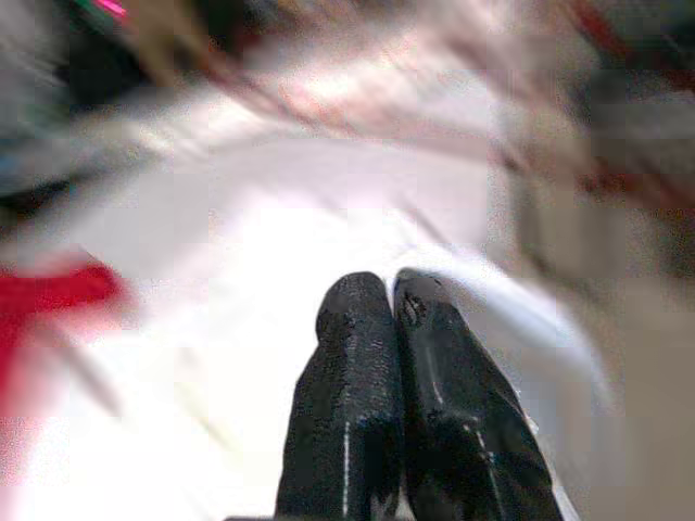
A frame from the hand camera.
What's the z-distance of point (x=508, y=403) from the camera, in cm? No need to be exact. Approx. 6 cm.
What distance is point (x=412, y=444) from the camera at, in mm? Approx. 61 mm.
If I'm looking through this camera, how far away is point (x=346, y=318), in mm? Approx. 73 mm.
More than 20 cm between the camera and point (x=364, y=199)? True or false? True.
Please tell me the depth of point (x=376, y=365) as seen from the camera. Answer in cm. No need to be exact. Approx. 6 cm.
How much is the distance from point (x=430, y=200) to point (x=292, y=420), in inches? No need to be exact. Approx. 13 in.
